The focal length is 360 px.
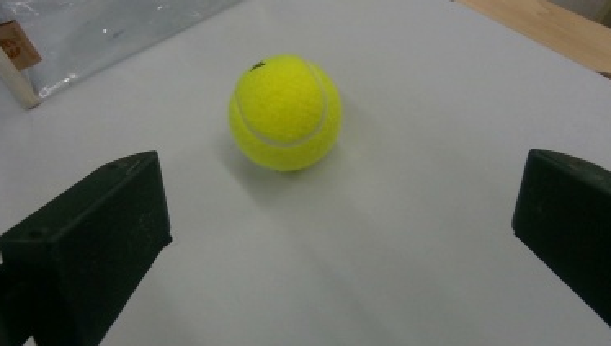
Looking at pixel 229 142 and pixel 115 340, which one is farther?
pixel 229 142

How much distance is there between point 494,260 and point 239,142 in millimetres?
155

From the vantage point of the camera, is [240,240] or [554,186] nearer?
[554,186]

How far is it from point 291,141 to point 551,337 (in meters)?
0.161

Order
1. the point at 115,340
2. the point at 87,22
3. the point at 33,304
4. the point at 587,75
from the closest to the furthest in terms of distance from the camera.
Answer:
the point at 33,304, the point at 115,340, the point at 587,75, the point at 87,22

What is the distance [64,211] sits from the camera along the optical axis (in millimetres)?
63

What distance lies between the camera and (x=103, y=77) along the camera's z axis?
289 millimetres

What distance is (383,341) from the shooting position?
17.3 cm

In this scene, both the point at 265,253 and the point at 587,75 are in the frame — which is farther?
the point at 587,75

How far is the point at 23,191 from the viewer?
9.14 inches

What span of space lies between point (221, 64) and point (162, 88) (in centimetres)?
5.0

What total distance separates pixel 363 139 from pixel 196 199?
0.116 metres

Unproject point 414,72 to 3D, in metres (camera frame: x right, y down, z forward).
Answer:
(0.086, -0.079, 0.276)

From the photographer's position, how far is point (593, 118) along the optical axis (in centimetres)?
24.2

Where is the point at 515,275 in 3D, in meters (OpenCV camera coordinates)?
(0.113, 0.055, 0.187)

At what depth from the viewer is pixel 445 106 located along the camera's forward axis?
0.255 metres

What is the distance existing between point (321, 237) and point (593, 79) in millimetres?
243

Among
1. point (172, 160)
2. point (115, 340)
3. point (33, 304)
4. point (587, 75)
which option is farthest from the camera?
point (587, 75)

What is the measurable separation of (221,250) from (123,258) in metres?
0.135

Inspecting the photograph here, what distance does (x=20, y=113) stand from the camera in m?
0.270

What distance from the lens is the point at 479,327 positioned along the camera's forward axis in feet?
0.570

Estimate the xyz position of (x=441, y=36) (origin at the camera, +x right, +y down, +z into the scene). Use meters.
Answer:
(0.116, -0.116, 0.297)

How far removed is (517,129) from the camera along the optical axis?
24.0 cm
